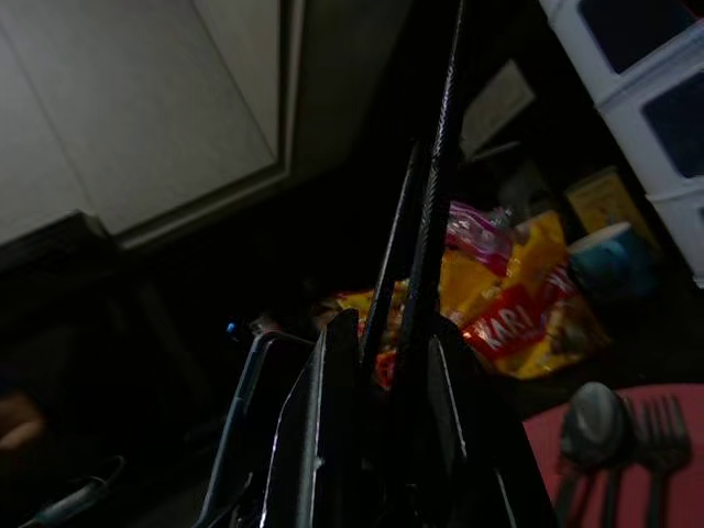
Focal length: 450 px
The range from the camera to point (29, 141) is 117 cm.
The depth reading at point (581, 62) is 42 cm.
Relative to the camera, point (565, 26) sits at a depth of 41 cm.
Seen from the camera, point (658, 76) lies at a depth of 36 cm.
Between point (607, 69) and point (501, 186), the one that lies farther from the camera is point (501, 186).
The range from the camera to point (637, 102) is 38 cm.
